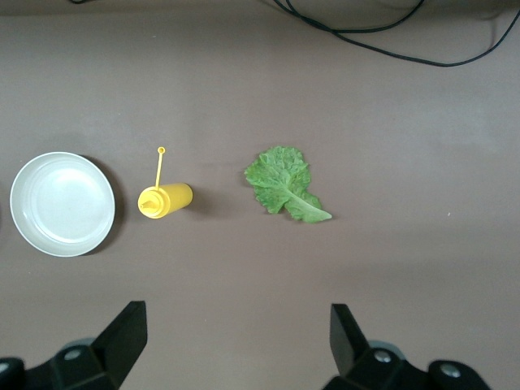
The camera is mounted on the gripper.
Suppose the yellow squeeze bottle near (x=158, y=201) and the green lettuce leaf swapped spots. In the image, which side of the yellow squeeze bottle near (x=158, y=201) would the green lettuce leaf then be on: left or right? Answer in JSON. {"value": "left"}
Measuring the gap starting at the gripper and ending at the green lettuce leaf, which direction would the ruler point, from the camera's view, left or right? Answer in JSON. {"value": "right"}
